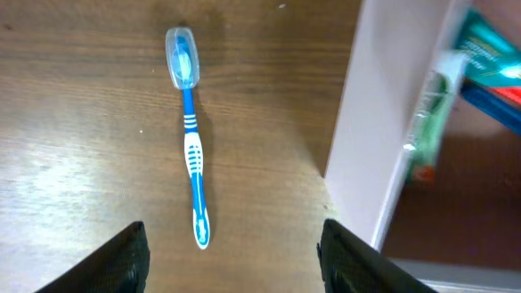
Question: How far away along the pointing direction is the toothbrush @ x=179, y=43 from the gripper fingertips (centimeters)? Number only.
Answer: 11.4

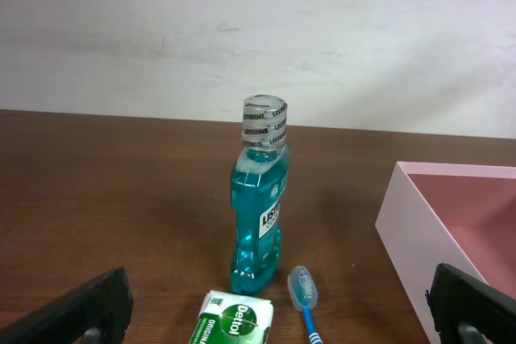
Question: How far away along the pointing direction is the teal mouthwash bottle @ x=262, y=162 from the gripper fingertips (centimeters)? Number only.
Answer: 13.4

